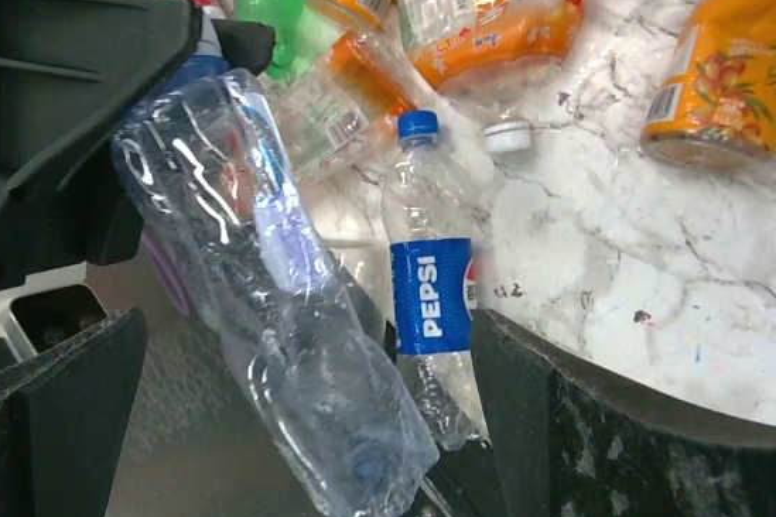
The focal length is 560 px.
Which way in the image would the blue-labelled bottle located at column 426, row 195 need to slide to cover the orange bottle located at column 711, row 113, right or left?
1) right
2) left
1)
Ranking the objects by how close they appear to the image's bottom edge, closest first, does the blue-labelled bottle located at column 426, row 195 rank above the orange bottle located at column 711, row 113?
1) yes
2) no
1)
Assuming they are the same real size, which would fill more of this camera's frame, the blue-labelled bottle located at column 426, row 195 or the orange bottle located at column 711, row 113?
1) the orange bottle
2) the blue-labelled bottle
1)
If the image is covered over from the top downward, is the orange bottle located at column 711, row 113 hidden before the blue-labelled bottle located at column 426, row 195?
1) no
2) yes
2)
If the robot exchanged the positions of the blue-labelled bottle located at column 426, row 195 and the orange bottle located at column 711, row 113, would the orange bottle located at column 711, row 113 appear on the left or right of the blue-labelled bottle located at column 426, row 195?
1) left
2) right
1)
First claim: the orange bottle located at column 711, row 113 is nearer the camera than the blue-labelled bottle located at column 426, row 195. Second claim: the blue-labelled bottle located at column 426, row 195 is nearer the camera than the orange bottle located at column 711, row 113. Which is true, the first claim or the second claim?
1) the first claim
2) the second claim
1)
